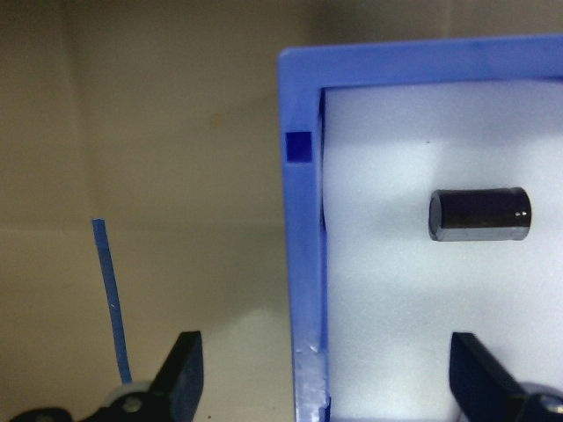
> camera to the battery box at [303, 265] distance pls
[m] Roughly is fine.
0.14 metres, roughly.
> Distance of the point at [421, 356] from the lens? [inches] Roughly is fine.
Roughly 11 inches.
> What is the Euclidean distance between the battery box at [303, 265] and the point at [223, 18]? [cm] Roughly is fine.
I'd say 17 centimetres.
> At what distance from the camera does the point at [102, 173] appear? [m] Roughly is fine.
Somewhere near 0.28 metres.
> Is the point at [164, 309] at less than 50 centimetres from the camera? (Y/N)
Y
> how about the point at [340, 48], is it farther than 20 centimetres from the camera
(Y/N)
N
